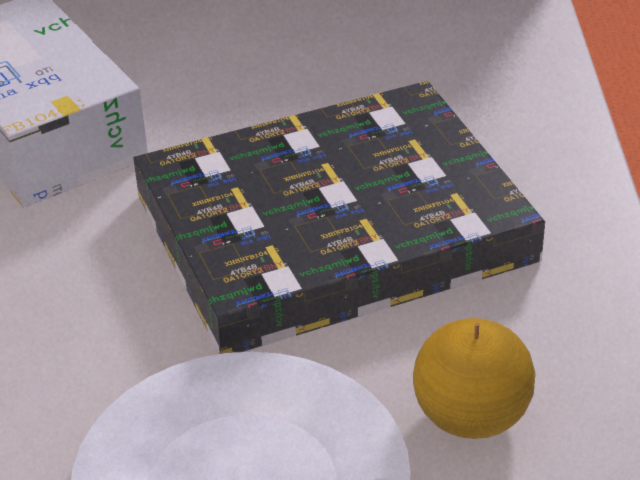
Question: Is pixel 124,48 in front of the box at pixel 333,215, as seen from the camera?
Answer: no

Question: Is pixel 275,195 in front of pixel 432,379, as seen from the camera?
Answer: no

Question: Is pixel 536,181 in front of pixel 503,406, as seen from the camera?
Answer: no

Question: How far away from the viewer does pixel 230,451 sit?
Answer: about 84.4 cm

Question: Depth reading at pixel 624,434?
Answer: about 85.1 cm

Question: How distant is pixel 624,434 from the box at pixel 333,215?
Answer: about 23.3 cm

